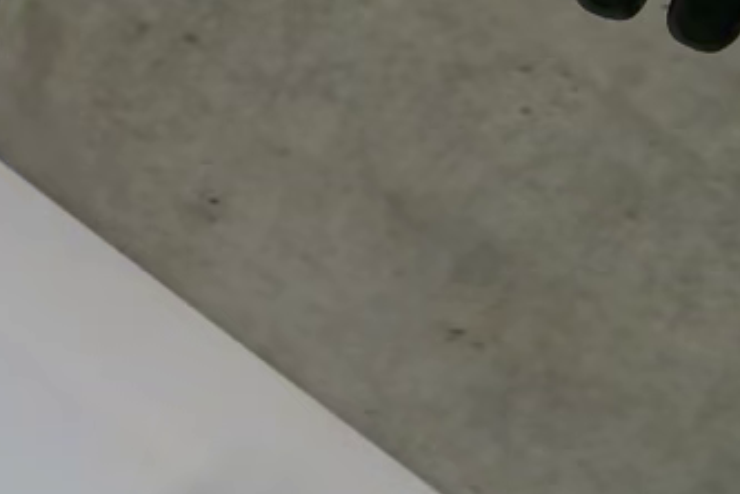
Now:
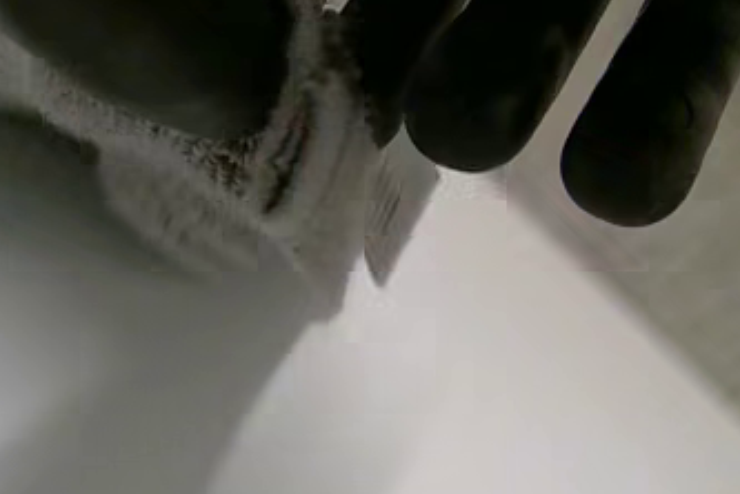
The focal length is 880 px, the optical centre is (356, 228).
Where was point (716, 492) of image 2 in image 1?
out of view
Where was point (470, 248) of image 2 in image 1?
[236, 447]
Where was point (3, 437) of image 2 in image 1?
out of view
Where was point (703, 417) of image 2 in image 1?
out of view
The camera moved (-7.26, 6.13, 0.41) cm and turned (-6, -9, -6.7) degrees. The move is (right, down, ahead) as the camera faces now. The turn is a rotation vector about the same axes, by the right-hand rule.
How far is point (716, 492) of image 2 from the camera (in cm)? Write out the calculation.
Match in image 1: out of view, so can't triangulate
Depth by eye ≈ 52.1 cm
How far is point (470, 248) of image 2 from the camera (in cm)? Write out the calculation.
Match in image 1: (236, 447)
Lens distortion: small
Without the rotation = (236, 447) rotated by (6, 9, 6.7) degrees = (357, 343)
Parallax in x = 357 − 470 = -113 px
Pixels from centre = 357 − 356 = 1 px
Depth = (focal length × move right − pixels from centre × move ahead) ÷ parallax = (880 × (-7.26) − 1 × 0.41) ÷ (-113) = (-6388.8 − 0.41) ÷ (-113) = -6389.21 ÷ (-113) = 56.5 cm
